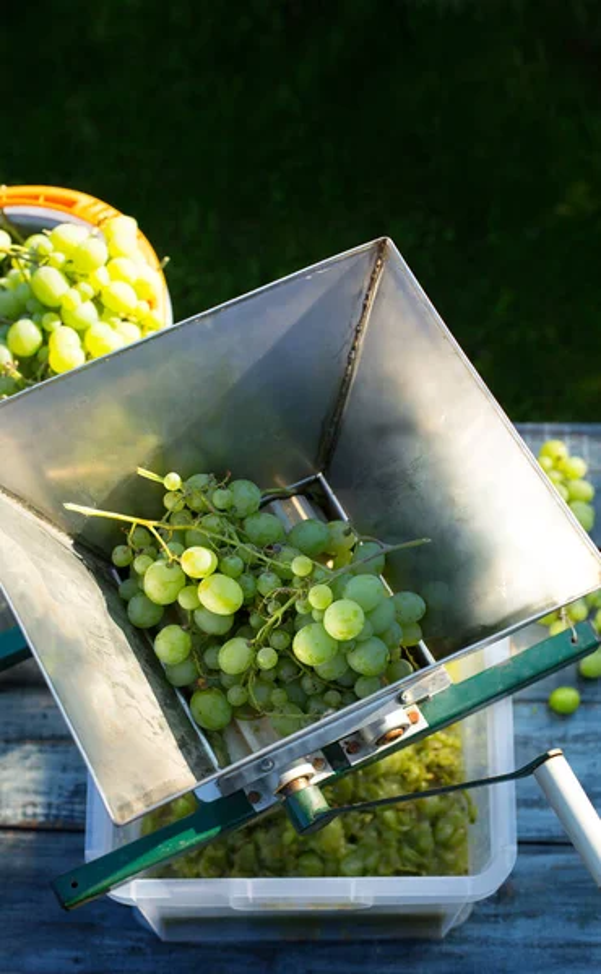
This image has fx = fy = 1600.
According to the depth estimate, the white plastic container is 117 centimeters from the camera.
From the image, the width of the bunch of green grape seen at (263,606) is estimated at 16 centimeters.
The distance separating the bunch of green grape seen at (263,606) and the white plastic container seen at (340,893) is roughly 24 centimeters.
